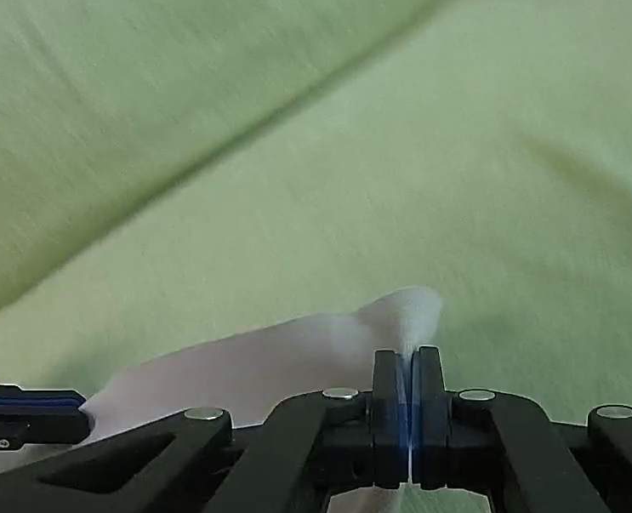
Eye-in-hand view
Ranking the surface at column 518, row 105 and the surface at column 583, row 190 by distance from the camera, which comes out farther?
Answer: The surface at column 518, row 105
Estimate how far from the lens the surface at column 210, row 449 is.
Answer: 8.7 cm
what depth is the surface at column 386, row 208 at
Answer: 37.0 cm
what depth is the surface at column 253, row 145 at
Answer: 56.3 cm
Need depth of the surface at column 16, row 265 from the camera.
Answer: 55.7 cm
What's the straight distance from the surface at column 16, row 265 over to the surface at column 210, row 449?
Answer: 54.0 cm
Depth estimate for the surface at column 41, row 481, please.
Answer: 7.4 cm
